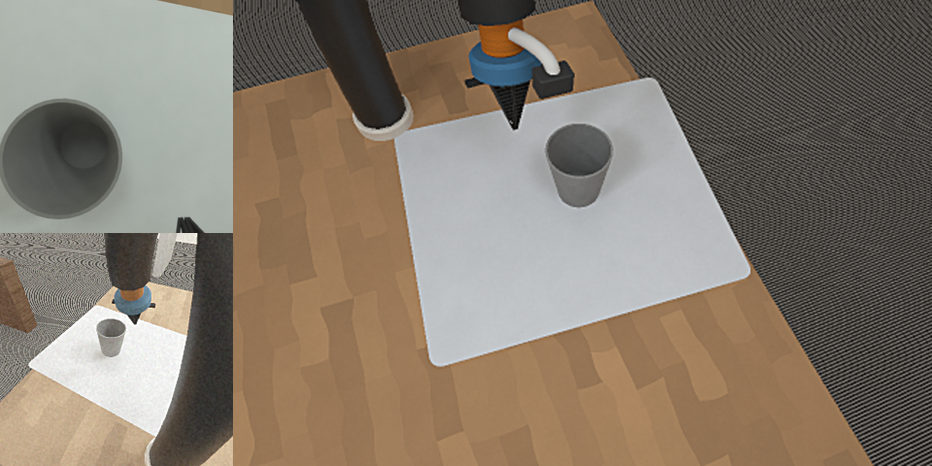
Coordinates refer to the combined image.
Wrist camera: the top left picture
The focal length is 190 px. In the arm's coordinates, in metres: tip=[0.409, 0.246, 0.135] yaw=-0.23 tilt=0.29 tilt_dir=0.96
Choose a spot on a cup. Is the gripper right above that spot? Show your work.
Cup: at (60, 158)
Going straight down, the gripper lands at: (144, 162)
Error right in the image ≈ -0.101 m
Error up in the image ≈ 0.014 m
Image right, in the arm's axes = (cos(yaw), sin(yaw)) = (cos(-0.23), sin(-0.23)) = (0.974, -0.228)
Image up, in the arm's axes = (-sin(yaw), cos(yaw)) = (0.228, 0.974)
Move = error right × image right + error up × image up = -0.101 × (0.974, -0.228) + 0.014 × (0.228, 0.974) = (-0.095, 0.037) m
Target = tip + move = (0.409, 0.246) + (-0.095, 0.037) = (0.314, 0.283) m
Length of the move = √((-0.095)² + 0.037²) = 0.102 m
Lined up (within 0.02 m)? 0.102 ≥ 0.02, so no
